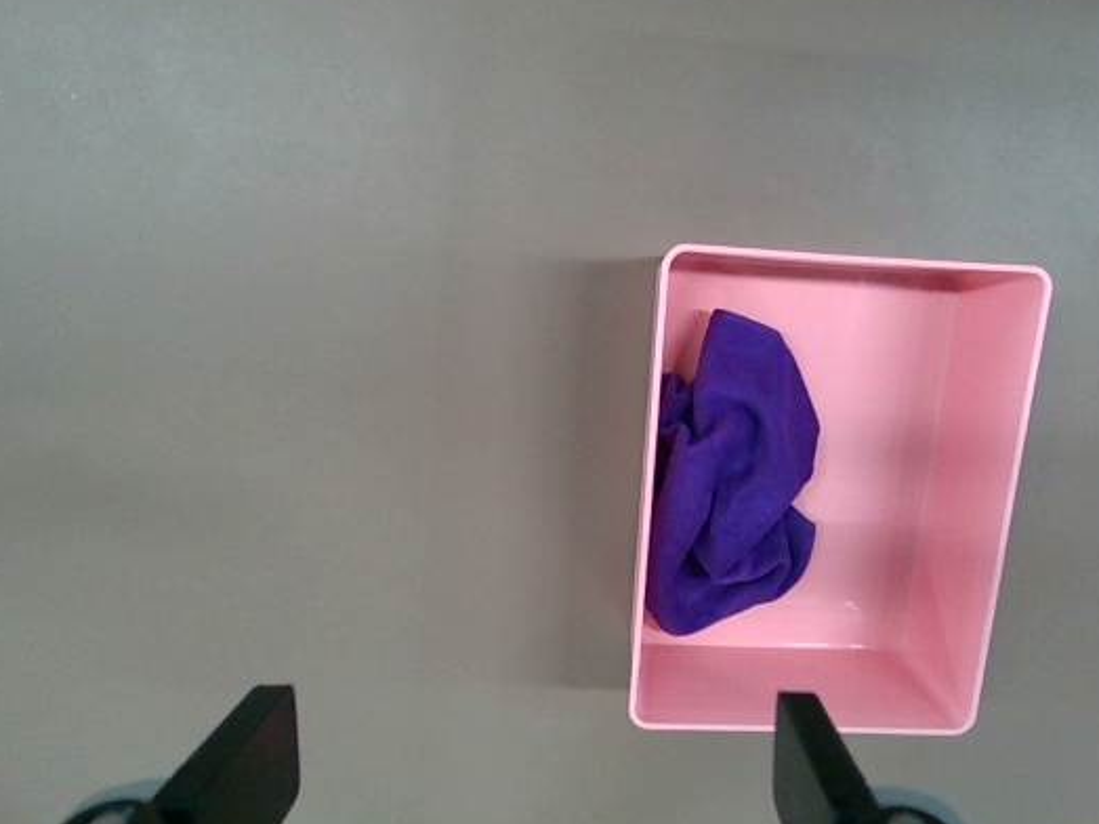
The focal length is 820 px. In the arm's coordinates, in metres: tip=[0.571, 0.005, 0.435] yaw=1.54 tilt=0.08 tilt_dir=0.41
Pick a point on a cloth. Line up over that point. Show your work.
Cloth: pixel (736, 471)
Where the gripper would land: (556, 381)
Offset right in the image ≈ 0.126 m
Offset up in the image ≈ -0.061 m
Image right, in the arm's axes = (cos(yaw), sin(yaw)) = (cos(1.54), sin(1.54)) = (0.031, 1.000)
Image up, in the arm's axes = (-sin(yaw), cos(yaw)) = (-1.000, 0.031)
Move = offset right × image right + offset up × image up = 0.126 × (0.031, 1.000) + (-0.061) × (-1.000, 0.031) = (0.065, 0.124) m
New position = tip + move = (0.571, 0.005) + (0.065, 0.124) = (0.636, 0.129) m
Distance to move = √(0.065² + 0.124²) = 0.140 m
Lined up before the move (within 0.02 m)? 0.140 ≥ 0.02, so no
